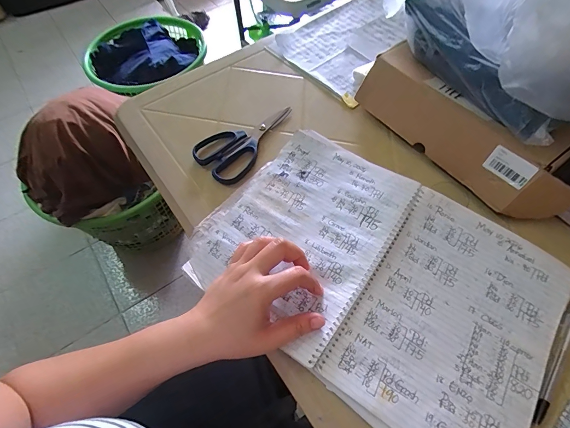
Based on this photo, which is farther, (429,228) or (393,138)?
(393,138)

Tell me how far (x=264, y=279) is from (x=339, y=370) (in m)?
0.12

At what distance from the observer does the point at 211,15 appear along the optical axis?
2.12m

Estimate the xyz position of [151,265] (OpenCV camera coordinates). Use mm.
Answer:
(-469, 181, 1160)

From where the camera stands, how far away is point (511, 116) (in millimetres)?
369

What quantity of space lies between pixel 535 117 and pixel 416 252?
0.19 metres

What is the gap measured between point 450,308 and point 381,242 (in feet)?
0.32

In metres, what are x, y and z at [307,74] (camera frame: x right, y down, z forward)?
(0.039, -0.242, 0.574)

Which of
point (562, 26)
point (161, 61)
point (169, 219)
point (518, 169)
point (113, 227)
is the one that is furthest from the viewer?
point (161, 61)

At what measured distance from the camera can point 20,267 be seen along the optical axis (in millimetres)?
1102

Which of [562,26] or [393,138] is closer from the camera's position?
[562,26]

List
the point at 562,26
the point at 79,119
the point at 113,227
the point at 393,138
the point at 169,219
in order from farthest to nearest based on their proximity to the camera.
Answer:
the point at 169,219, the point at 113,227, the point at 79,119, the point at 393,138, the point at 562,26

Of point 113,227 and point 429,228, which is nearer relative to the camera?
point 429,228

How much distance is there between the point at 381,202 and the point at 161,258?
95.1cm

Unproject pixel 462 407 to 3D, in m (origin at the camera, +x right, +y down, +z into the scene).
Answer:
(0.164, 0.179, 0.306)

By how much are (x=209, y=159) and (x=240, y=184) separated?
61mm

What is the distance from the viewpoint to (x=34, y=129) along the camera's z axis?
73.4cm

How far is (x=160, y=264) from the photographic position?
3.821 feet

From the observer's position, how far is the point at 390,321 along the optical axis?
0.34 m

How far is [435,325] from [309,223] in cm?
17.4

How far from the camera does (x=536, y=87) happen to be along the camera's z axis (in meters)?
0.33

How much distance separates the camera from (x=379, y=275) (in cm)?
36.5

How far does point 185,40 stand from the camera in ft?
4.35
